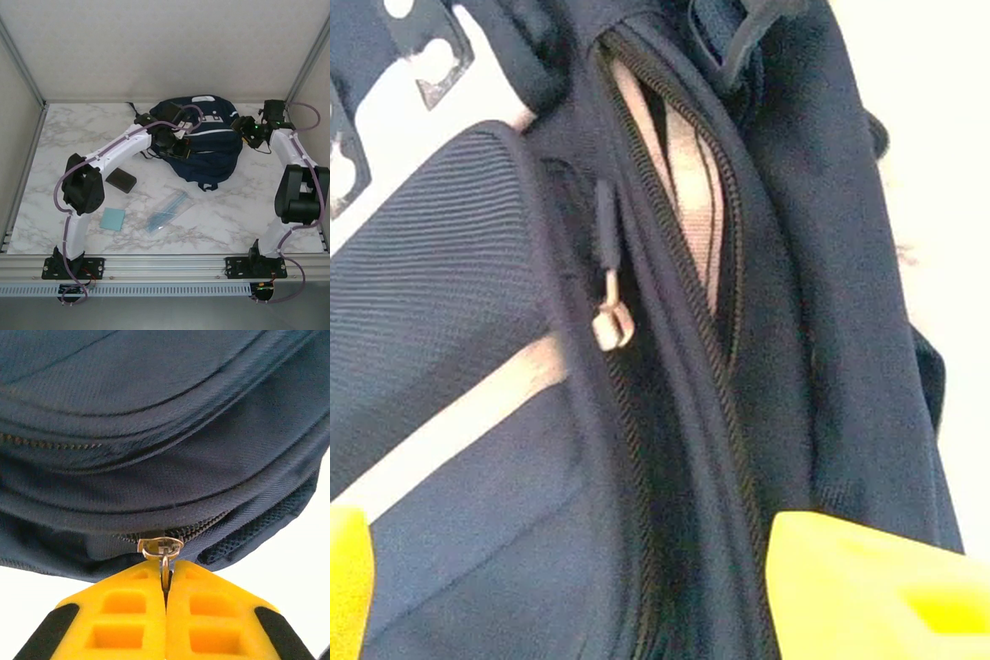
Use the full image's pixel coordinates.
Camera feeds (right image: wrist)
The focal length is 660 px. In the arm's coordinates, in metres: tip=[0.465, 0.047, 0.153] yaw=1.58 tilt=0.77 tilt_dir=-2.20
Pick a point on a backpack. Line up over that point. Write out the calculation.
Backpack: at (448, 385)
Spot straight below the gripper: (735, 446)
Offset right in the picture ≈ -0.075 m
Offset up in the picture ≈ 0.007 m
Picture right, in the arm's axes = (cos(yaw), sin(yaw)) = (cos(1.58), sin(1.58)) = (-0.009, 1.000)
Picture up, in the arm's axes = (-sin(yaw), cos(yaw)) = (-1.000, -0.009)
Move = offset right × picture right + offset up × picture up = -0.075 × (-0.009, 1.000) + 0.007 × (-1.000, -0.009) = (-0.006, -0.075) m
New position = tip + move = (0.465, 0.047) + (-0.006, -0.075) = (0.459, -0.028) m
Distance to move = √((-0.006)² + (-0.075)²) = 0.075 m
Lined up before the move (within 0.02 m)? 0.075 ≥ 0.02, so no
